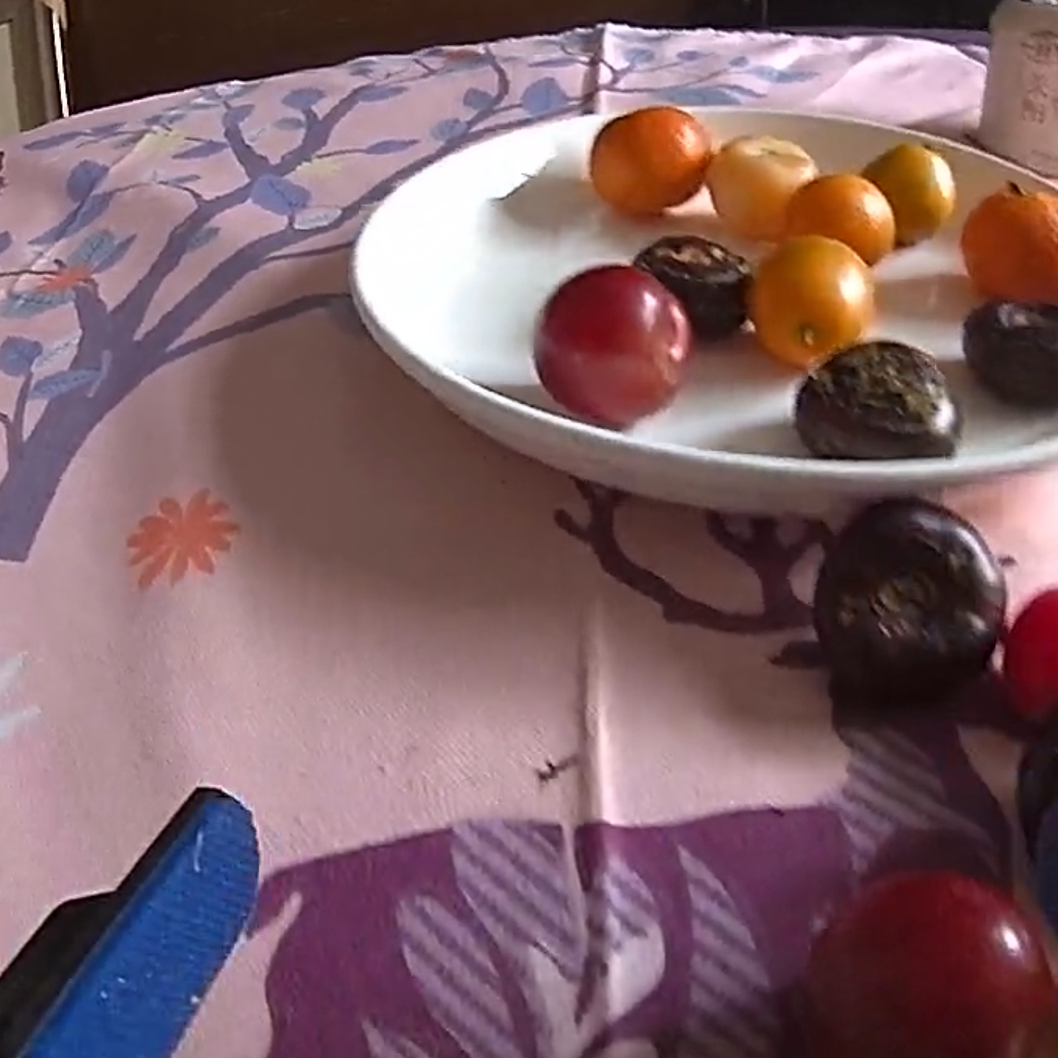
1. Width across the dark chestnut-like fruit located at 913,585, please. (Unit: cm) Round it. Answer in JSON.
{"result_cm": 4}
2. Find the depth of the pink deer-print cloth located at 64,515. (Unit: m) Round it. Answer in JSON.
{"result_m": 0.24}
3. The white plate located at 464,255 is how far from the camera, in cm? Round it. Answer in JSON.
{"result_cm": 31}
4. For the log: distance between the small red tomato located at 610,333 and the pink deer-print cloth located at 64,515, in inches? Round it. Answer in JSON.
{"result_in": 6}
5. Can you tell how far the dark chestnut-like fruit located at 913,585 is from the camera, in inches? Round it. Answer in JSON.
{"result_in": 7}
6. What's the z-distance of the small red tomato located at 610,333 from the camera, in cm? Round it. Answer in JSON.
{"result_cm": 23}
